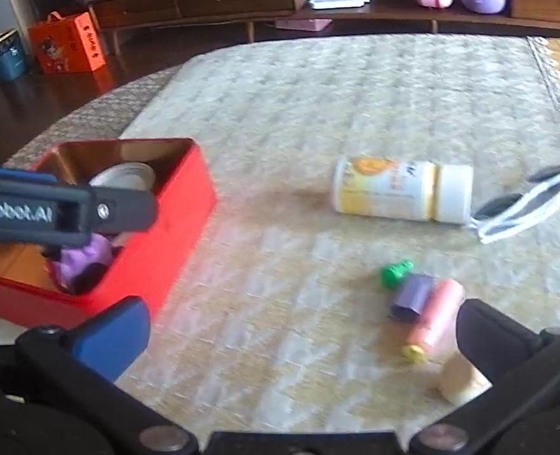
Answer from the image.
<question>What's the as-the-crow-flies distance from point (95,57) to point (2,21)? [cm]</question>
<answer>~99.4 cm</answer>
<question>Check whether the distance from the camera to point (2,21) is below 100 cm. (yes/no)</question>
<answer>no</answer>
<question>I'd like the distance from the camera to point (95,57). [cm]</question>
<answer>~219.9 cm</answer>
<question>Does point (117,114) or point (499,288) sit farther from the camera?</question>
<answer>point (117,114)</answer>
<question>i need the depth for point (450,210)
[cm]</question>
<answer>~32.5 cm</answer>
<question>Can you see whether point (39,338) or point (261,216) is farther from the camera?</question>
<answer>point (261,216)</answer>
<question>How far is point (499,288) located from point (117,114)? [cm]</question>
<answer>~54.9 cm</answer>
